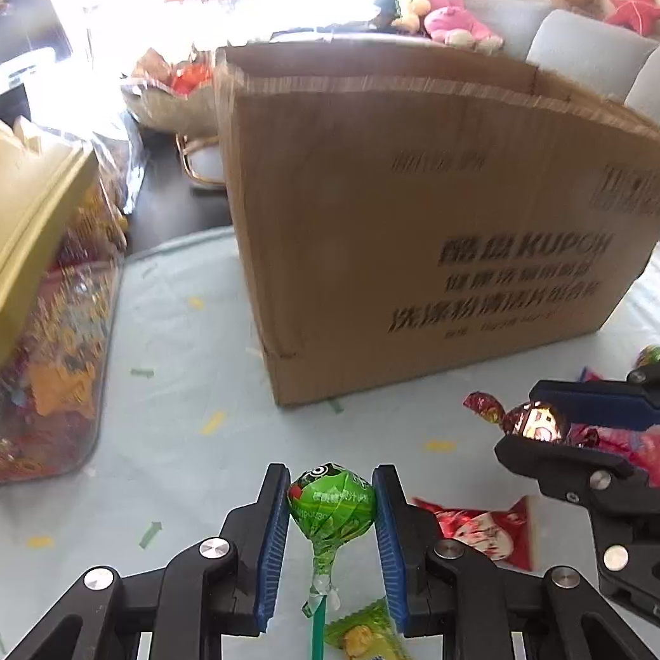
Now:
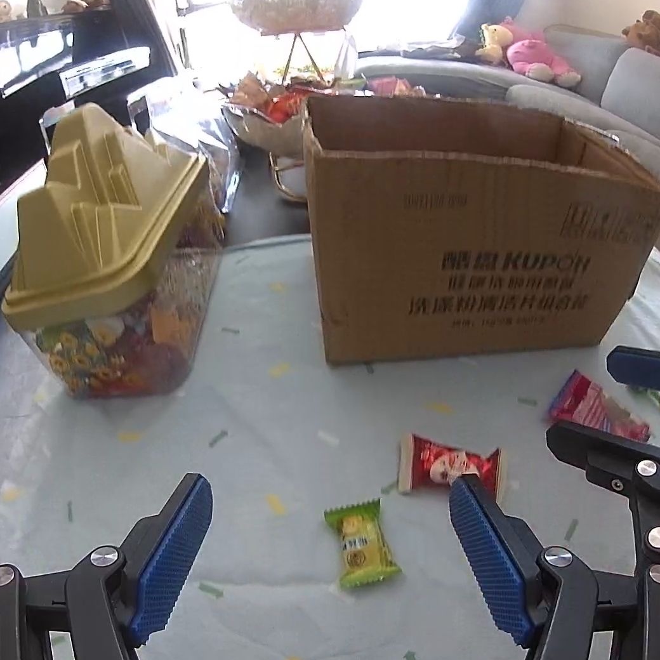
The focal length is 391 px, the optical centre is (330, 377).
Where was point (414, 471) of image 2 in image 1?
hidden
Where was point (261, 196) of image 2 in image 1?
[170, 188]
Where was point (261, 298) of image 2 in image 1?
[176, 320]
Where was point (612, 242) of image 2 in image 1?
[637, 214]
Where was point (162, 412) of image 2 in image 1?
[72, 503]
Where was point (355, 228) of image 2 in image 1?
[310, 213]
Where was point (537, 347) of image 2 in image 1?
[538, 345]
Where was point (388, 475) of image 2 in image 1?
hidden
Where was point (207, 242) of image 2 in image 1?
[102, 253]
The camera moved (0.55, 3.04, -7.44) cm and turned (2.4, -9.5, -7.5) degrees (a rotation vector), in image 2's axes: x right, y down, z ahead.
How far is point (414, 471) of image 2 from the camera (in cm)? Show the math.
Same point in image 1: hidden, so can't triangulate
Depth by eye ≈ 20.8 cm
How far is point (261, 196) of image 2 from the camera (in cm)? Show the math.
Same point in image 1: (170, 188)
Lens distortion: too large to triangulate
Depth by eye ≈ 45.9 cm
